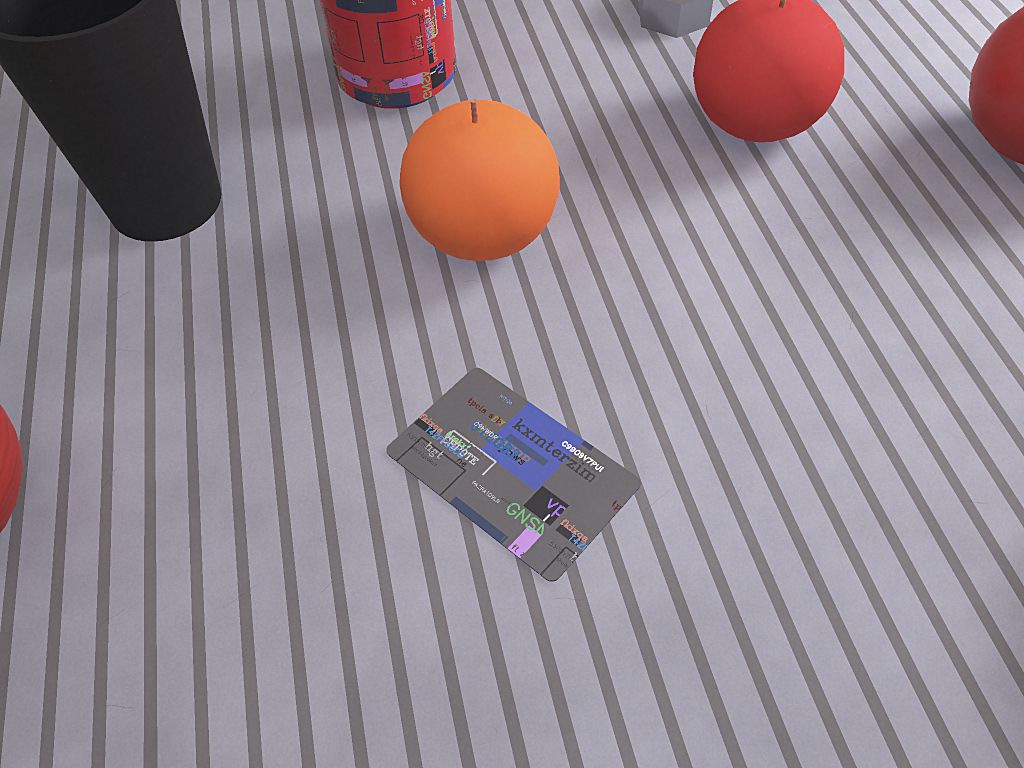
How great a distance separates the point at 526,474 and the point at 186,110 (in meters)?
0.213

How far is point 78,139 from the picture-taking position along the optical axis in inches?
14.62

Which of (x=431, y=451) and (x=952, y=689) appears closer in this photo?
(x=952, y=689)

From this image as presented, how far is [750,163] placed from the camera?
1.464 ft

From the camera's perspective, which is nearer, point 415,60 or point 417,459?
point 417,459

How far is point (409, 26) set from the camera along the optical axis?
0.438 m

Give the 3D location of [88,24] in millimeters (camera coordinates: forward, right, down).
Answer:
(396, -185, -157)

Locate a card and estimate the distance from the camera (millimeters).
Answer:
(514, 472), 347 millimeters

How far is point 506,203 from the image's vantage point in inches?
14.50

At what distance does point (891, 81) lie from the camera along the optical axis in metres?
0.480

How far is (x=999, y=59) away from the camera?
40.5 centimetres

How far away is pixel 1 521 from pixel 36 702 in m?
0.063

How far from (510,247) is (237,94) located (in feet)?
0.675

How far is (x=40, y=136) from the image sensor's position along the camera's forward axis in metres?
0.475

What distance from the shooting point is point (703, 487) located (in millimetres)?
341

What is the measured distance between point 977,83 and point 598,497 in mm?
269

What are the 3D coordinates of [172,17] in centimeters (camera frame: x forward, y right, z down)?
(36.1, -13.5, -14.6)

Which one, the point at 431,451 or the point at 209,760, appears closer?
the point at 209,760
